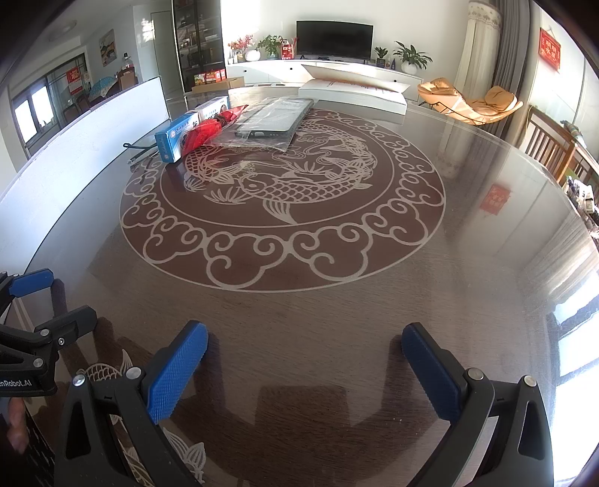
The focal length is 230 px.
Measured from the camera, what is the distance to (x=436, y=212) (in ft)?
0.57

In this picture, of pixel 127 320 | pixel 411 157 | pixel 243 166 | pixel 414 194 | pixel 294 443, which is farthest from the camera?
pixel 411 157

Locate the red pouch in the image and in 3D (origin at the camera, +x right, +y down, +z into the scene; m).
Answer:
(206,131), at (-0.114, -0.147, 0.224)

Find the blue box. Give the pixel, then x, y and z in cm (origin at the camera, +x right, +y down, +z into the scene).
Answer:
(176, 137), at (-14.3, -13.5, 20.4)

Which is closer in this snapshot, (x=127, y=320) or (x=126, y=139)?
(x=127, y=320)

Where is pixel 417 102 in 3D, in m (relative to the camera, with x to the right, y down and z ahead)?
(1.321, -1.799, 1.981)

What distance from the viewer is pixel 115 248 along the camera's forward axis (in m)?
0.15

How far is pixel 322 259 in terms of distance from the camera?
0.14 meters

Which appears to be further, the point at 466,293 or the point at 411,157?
the point at 411,157

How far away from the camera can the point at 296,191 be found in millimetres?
184

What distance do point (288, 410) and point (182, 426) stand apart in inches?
2.24

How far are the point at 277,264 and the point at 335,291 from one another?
1.55 inches

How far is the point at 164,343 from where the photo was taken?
0.11 meters

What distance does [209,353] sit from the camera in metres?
0.11

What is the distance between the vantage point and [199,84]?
2161mm

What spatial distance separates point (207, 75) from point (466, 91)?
3075 millimetres

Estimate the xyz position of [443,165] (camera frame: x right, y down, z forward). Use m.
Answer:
(0.171, -0.112, 0.228)

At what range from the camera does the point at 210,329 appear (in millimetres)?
115

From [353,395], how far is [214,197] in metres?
0.18
